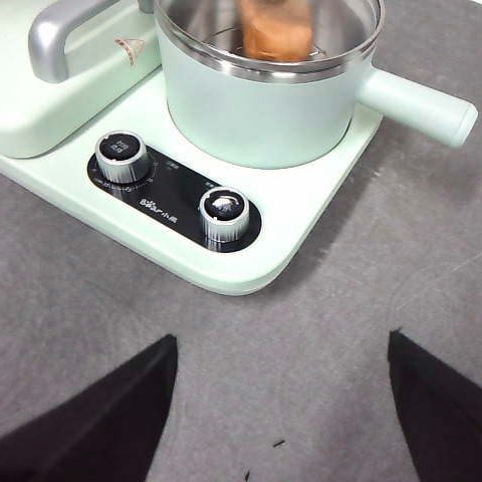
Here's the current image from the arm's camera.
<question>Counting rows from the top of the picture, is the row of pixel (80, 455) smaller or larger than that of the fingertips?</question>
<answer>larger</answer>
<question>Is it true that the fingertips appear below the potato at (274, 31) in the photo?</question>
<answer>yes</answer>
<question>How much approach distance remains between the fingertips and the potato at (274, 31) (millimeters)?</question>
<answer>236 millimeters</answer>
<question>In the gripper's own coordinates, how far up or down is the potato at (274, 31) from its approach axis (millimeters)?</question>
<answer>up 92 millimeters</answer>
